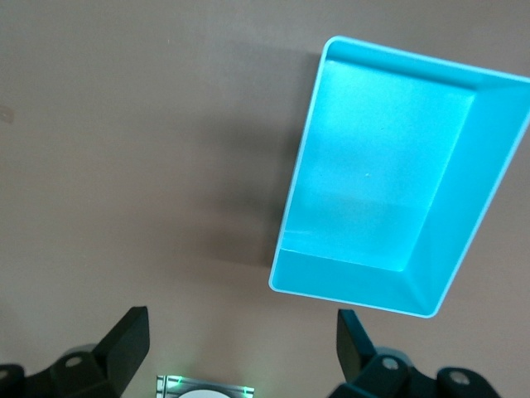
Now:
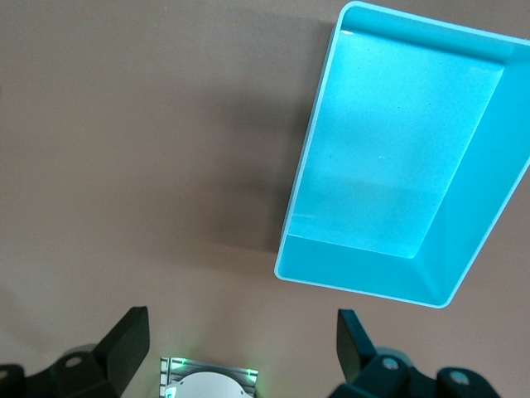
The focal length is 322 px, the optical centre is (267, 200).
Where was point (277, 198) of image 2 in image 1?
[271, 214]
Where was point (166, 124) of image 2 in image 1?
[167, 145]
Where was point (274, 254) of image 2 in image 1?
[269, 268]
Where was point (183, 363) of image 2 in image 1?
[179, 381]
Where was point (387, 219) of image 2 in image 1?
[376, 233]
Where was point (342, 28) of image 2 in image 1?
[327, 59]
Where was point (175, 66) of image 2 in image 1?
[177, 92]
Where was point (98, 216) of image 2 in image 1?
[100, 233]
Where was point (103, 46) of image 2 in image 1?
[110, 74]
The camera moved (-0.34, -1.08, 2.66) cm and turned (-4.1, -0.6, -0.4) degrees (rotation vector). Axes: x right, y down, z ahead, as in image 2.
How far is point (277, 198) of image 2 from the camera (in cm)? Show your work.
Same point in image 1: (271, 214)
Lens distortion: small
With the camera's turn undone = (271, 214) rotated by (4.1, 0.6, 0.4) degrees = (274, 191)
Disparity in y = 191 - 198 = -7 px, too small to triangulate
Depth by eye ≈ 48.1 cm
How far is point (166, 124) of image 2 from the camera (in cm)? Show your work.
Same point in image 1: (167, 145)
Lens distortion: small
With the camera's turn undone = (167, 145) rotated by (4.1, 0.6, 0.4) degrees = (170, 120)
Disparity in x = 170 - 166 = 4 px, too small to triangulate
Depth by eye ≈ 44.1 cm
